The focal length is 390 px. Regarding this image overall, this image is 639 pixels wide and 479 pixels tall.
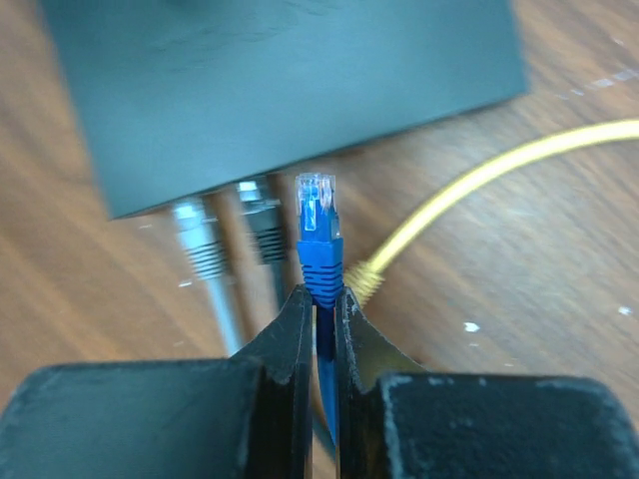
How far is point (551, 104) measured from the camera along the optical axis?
0.143 metres

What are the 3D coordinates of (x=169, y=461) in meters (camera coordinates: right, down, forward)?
(-0.012, 0.016, 0.030)

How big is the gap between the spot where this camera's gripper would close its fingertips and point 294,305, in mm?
30

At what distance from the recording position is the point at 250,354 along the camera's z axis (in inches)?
3.32

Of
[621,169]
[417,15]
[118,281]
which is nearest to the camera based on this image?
[417,15]

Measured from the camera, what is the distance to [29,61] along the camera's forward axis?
175 millimetres

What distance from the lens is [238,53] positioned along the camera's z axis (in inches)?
5.27

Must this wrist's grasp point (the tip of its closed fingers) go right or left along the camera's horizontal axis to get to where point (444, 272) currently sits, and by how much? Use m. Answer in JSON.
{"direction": "right", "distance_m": 0.049}

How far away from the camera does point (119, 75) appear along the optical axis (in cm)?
14.2

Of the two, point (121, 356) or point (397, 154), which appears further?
point (121, 356)

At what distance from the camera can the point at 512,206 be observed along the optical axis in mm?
151

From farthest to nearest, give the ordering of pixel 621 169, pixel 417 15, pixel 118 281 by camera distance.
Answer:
pixel 118 281 → pixel 621 169 → pixel 417 15

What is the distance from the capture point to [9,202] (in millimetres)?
189

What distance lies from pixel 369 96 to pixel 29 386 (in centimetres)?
12.1

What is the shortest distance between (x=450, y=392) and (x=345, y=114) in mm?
114

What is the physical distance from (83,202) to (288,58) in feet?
0.397

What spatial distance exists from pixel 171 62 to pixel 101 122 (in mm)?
36

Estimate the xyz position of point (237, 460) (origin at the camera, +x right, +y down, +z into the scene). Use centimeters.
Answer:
(-0.7, 1.8, 3.2)

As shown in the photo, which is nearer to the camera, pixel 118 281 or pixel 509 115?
pixel 509 115

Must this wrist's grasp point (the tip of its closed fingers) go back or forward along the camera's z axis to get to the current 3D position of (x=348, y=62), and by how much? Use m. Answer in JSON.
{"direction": "back", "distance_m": 0.021}

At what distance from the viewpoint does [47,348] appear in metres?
0.200

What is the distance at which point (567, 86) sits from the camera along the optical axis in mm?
141

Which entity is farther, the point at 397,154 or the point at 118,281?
the point at 118,281

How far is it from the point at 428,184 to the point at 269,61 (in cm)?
7.5

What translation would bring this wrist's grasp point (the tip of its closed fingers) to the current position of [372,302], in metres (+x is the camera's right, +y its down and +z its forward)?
(0.021, 0.006, 0.018)

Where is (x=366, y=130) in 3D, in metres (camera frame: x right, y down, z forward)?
(0.013, -0.039, 0.132)

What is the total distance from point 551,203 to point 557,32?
61 millimetres
